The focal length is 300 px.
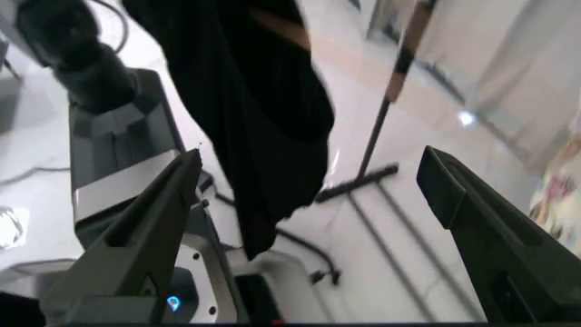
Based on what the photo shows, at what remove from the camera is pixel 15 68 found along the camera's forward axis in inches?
63.04

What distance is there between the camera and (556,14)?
1.067m

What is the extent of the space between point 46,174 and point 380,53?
1.821 metres

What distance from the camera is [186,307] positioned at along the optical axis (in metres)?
0.313

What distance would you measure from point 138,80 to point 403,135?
1.239 metres

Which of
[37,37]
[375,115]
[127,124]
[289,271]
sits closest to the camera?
[37,37]

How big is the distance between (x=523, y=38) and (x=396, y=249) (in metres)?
1.005

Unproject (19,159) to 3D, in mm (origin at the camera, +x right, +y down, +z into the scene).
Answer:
(-1118, -16, 1225)

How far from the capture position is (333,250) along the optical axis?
1065 mm

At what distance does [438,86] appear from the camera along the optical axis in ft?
5.312

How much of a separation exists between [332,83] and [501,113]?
836 mm

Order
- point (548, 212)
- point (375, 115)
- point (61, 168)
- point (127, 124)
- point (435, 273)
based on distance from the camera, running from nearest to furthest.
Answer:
point (127, 124), point (548, 212), point (435, 273), point (61, 168), point (375, 115)

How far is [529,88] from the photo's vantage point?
4.054 feet

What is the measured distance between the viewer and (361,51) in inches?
71.98

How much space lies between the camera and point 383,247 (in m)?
1.070

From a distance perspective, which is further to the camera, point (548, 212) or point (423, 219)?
point (423, 219)

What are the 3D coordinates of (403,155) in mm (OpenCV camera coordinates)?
(529, -34, 1331)

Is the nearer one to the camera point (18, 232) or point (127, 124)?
point (127, 124)

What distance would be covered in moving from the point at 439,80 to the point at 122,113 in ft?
5.524

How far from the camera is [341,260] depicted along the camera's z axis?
41.02 inches

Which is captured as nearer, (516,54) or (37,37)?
(37,37)

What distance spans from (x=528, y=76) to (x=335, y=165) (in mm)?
892

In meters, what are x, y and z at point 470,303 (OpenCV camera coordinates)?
(0.603, 0.460, 0.952)
